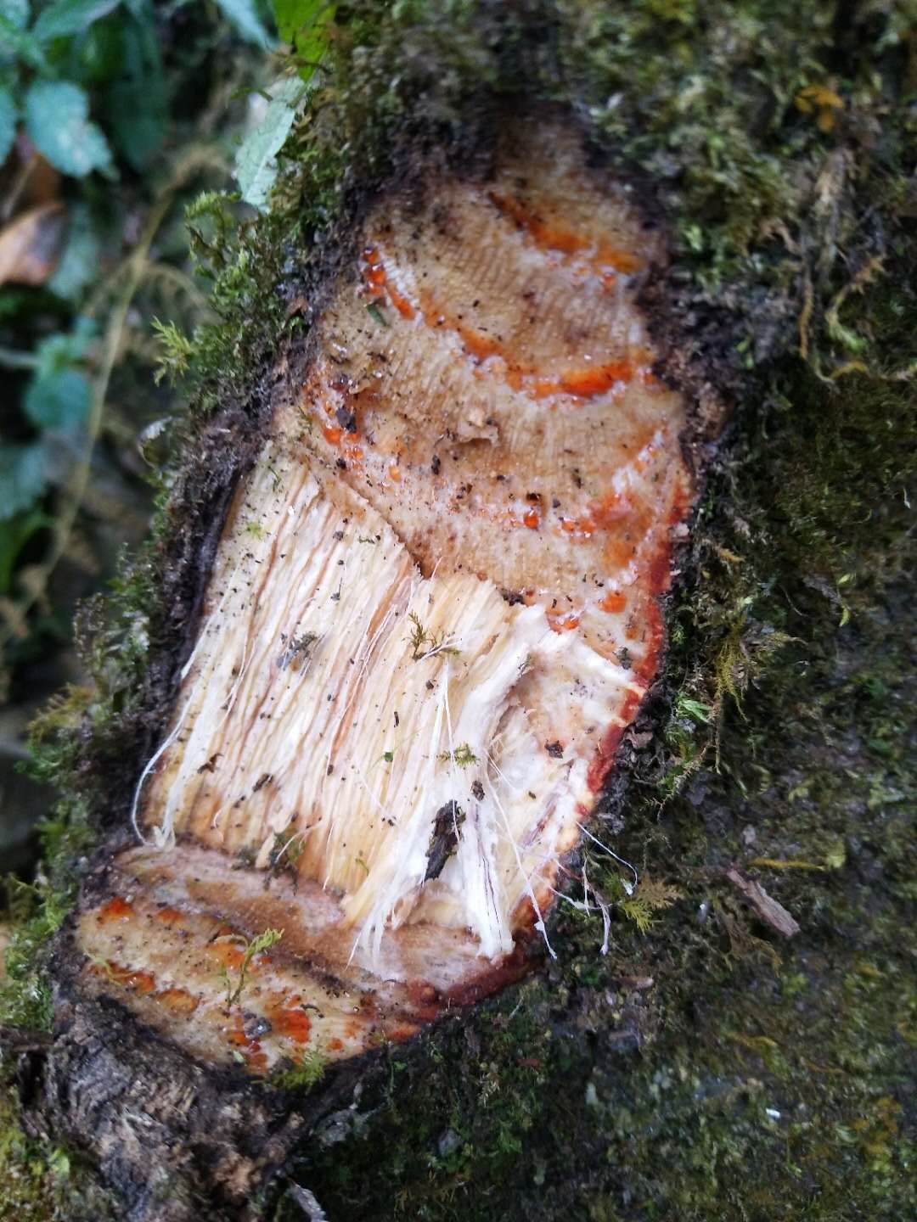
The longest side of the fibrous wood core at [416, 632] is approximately 17.5 cm.
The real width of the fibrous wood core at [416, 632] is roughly 7.8 cm.
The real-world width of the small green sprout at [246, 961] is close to 0.7 cm.
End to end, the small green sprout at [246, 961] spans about 1.6 cm.
